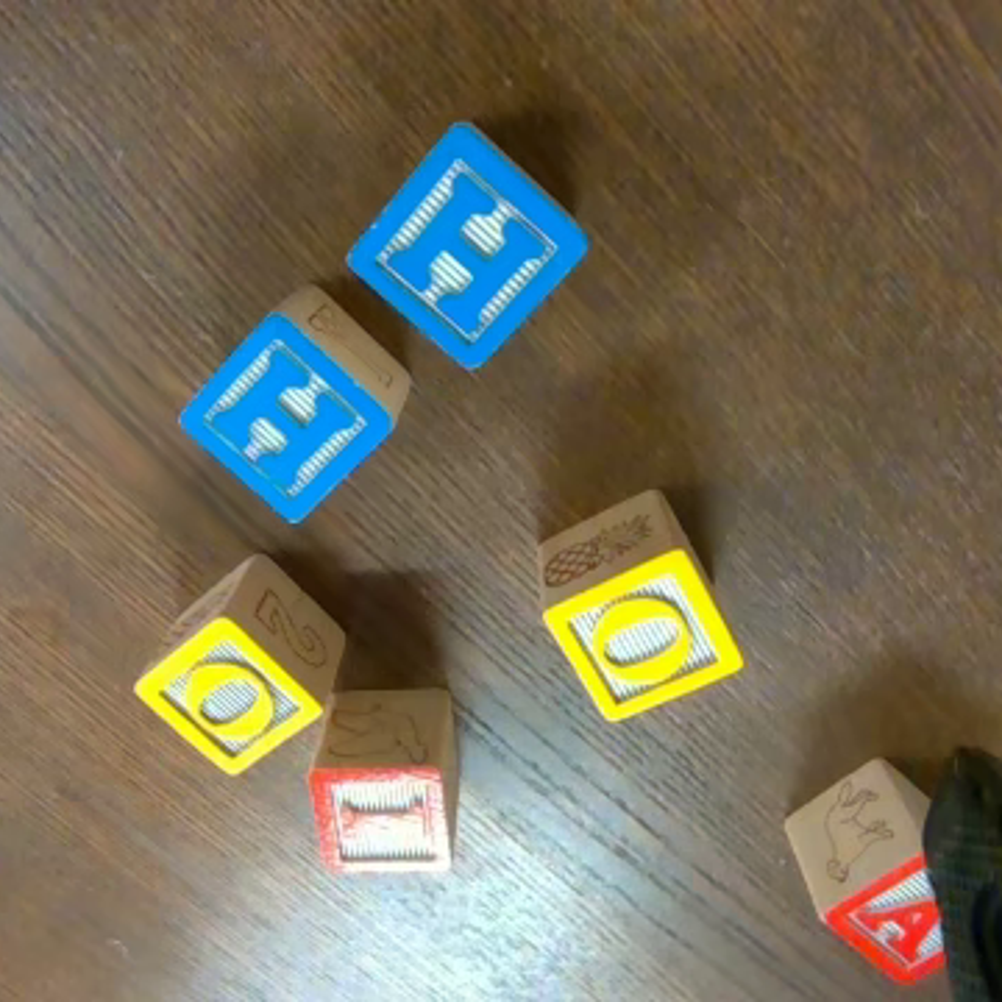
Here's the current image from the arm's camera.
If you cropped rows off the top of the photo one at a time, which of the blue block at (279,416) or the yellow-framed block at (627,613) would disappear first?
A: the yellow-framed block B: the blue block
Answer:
B
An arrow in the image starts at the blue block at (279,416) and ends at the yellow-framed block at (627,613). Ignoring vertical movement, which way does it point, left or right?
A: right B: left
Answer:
A
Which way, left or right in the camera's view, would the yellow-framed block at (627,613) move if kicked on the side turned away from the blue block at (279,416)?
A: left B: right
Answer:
A
